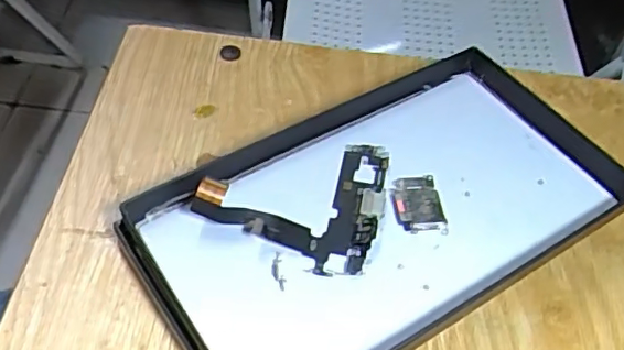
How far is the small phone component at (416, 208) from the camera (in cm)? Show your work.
Endpoints: (415, 176), (415, 233)
True size ≈ 2.2 cm
Size in the image = 233 - 176 = 57 px
Focal length ≈ 650 px
Depth = focal length × true size / size in the image = 650 × 2.2 / 57 = 25.1 cm
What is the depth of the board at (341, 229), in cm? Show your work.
Endpoints: (189, 206), (384, 206)
True size ≈ 7.5 cm
Size in the image = 384 - 189 = 195 px
Depth = focal length × true size / size in the image = 650 × 7.5 / 195 = 25.0 cm
